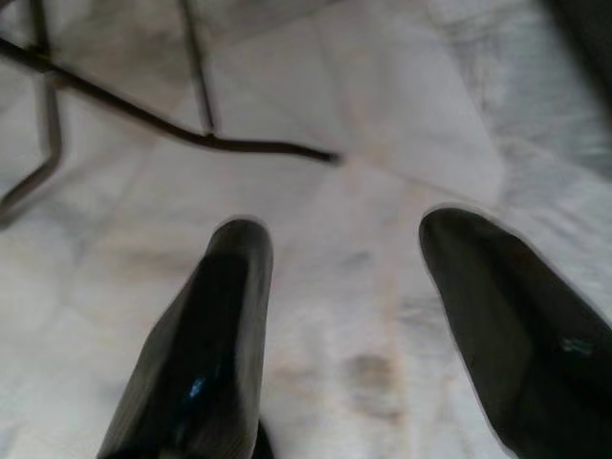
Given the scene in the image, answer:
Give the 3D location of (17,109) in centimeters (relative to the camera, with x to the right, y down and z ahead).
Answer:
(-60.2, -24.5, 79.8)

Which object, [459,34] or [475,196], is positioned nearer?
[475,196]

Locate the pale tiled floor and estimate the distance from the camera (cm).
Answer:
[316,123], 78.8 cm

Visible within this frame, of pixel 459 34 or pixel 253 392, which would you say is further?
pixel 459 34

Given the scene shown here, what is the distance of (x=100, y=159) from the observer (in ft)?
2.528

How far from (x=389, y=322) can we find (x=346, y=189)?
0.254 metres

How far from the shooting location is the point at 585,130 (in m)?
0.790

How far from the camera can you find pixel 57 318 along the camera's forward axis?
655mm

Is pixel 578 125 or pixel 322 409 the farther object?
pixel 578 125

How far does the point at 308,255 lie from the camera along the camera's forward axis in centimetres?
66.5

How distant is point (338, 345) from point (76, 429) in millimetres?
431

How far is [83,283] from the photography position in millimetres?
678

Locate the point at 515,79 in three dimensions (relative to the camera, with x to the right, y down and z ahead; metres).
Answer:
(0.444, -0.312, 0.810)

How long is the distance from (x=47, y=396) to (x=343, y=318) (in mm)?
491

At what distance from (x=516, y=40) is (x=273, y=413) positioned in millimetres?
889

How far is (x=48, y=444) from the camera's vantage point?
595 mm

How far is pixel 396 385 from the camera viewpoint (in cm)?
60.9

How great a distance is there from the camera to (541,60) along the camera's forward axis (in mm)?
820
